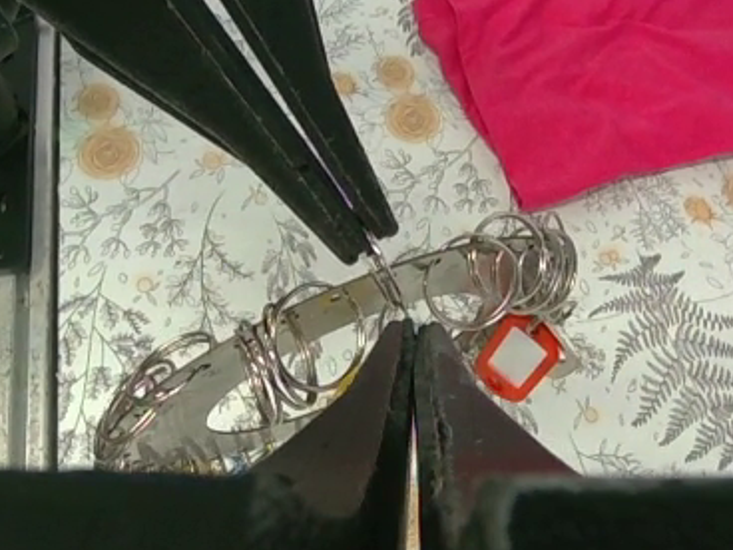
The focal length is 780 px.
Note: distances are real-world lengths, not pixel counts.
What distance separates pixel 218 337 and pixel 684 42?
400 millimetres

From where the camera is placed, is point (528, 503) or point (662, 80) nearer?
point (528, 503)

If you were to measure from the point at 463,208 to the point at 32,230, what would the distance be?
26.8 cm

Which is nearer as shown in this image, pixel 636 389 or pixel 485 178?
pixel 636 389

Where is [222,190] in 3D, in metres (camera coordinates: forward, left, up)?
(0.506, 0.092, 0.055)

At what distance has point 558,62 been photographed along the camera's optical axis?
54.2cm

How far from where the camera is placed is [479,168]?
1.727 ft

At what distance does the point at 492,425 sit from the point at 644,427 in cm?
40.8

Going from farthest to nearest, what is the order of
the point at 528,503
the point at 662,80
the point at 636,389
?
the point at 662,80 > the point at 636,389 > the point at 528,503

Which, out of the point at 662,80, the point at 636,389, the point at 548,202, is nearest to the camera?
the point at 636,389

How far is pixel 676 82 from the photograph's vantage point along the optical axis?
54.3 centimetres

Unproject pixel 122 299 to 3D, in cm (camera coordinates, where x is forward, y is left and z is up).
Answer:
(47.3, 14.4, -1.4)

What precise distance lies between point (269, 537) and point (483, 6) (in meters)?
0.566

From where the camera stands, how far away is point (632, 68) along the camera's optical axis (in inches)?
21.58

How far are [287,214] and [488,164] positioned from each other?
0.463 ft

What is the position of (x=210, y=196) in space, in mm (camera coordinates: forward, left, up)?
(503, 99, 51)

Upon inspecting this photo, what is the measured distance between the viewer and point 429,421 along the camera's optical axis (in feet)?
0.322

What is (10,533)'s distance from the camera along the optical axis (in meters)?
0.035

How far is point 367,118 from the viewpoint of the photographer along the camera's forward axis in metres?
0.536

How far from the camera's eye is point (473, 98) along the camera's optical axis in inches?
20.95

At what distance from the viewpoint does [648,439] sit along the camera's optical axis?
0.463m

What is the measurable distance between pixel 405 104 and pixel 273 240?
138 mm
